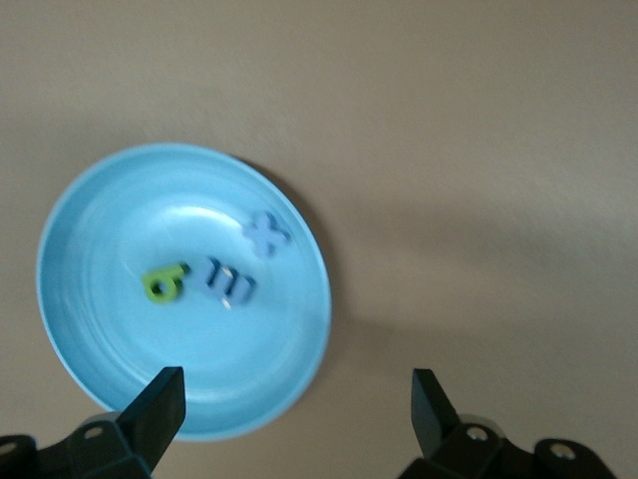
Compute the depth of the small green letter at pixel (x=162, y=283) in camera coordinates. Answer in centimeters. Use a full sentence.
From where the picture was taken, the small green letter at pixel (x=162, y=283) is about 26.9 centimeters away.
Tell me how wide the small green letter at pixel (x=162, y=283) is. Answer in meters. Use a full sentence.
The small green letter at pixel (x=162, y=283) is roughly 0.025 meters across.
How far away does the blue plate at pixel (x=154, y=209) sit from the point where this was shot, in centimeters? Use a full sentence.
Along the camera's viewing axis, the blue plate at pixel (x=154, y=209) is 26.2 centimeters out.
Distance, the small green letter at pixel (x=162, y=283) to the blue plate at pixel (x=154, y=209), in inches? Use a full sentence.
Measured in 3D, the distance from the small green letter at pixel (x=162, y=283) to the blue plate at pixel (x=154, y=209) is 2.1 inches.
